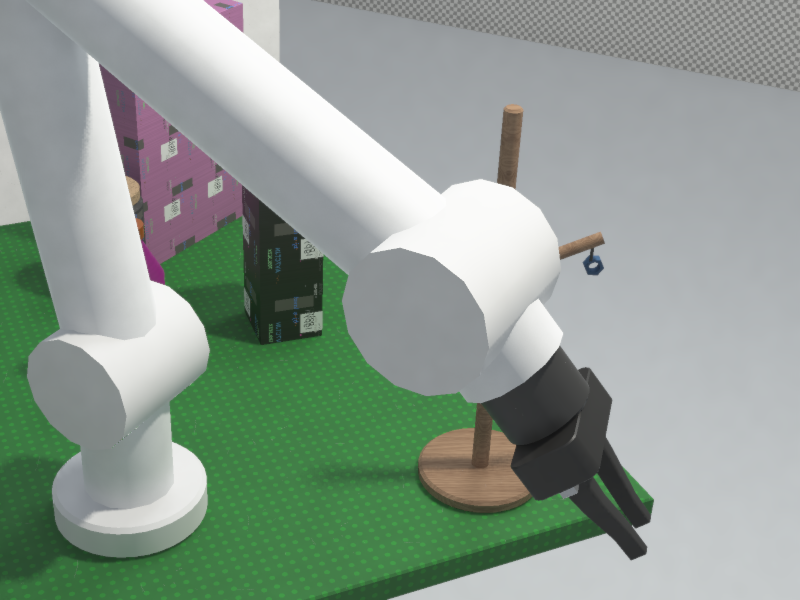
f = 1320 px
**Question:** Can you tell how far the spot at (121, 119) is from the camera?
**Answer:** Approx. 151 cm.

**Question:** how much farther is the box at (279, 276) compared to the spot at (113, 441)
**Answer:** Approx. 33 cm.

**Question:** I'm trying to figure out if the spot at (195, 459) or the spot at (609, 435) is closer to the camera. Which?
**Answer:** The spot at (195, 459).

